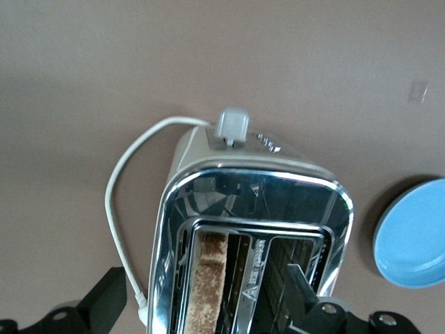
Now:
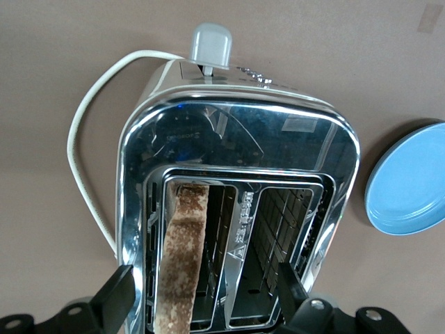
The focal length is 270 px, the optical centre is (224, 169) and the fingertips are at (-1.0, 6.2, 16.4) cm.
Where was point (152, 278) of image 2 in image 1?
[176, 313]
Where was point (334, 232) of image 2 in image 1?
[336, 278]
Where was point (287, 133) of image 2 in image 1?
[291, 194]
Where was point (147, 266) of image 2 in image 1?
[173, 301]
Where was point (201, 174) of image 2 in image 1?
[222, 224]
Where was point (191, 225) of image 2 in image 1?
[214, 265]
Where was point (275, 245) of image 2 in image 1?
[285, 289]
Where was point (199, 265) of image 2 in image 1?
[220, 299]
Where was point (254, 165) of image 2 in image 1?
[266, 218]
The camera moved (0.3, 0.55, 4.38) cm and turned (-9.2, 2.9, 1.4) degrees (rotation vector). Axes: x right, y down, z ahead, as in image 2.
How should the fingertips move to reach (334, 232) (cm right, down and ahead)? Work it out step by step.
Same point in image 1: (336, 278)
Lens distortion: small, but the point shifts too little to triangulate reliably
Depth ≈ 19.8 cm
Right of the camera = (x − centre x) × depth ÷ focal length = (334 − 224) × 19.8 ÷ 270 = 8.1 cm
Down from the camera = (y − centre y) × depth ÷ focal length = (232 − 169) × 19.8 ÷ 270 = 4.6 cm
From the fingertips = (right, down, depth) − fingertips = (8.1, 4.6, 19.8) − (-1.0, 6.2, 16.4) = (9.1, -1.6, 3.4) cm
Between the fingers? no
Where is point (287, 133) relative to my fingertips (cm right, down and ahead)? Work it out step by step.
Same point in image 1: (291, 194)
Lens distortion: small
Corrected for the turn = (291, 194) rotated by (9.2, -2.9, -1.4) degrees = (277, 149)
Shift in y = 149 − 133 = 16 px
Pixels from centre = 149 − 169 = -20 px
Depth = (focal length × move down − pixels from centre × move ahead) ÷ shift = (270 × 0.55 − (-20) × 4.38) ÷ 16 = (148.5 − (-87.6)) ÷ 16 = 236.1 ÷ 16 = 14.8 cm
Right of the camera = (x − centre x) × depth ÷ focal length = (287 − 224) × 14.8 ÷ 270 = 3.5 cm
Down from the camera = (y − centre y) × depth ÷ focal length = (133 − 169) × 14.8 ÷ 270 = -2.0 cm
From the fingertips = (right, down, depth) − fingertips = (3.5, -2.0, 14.8) − (-1.0, 6.2, 16.4) = (4.5, -8.2, -1.6) cm
Between the fingers? no
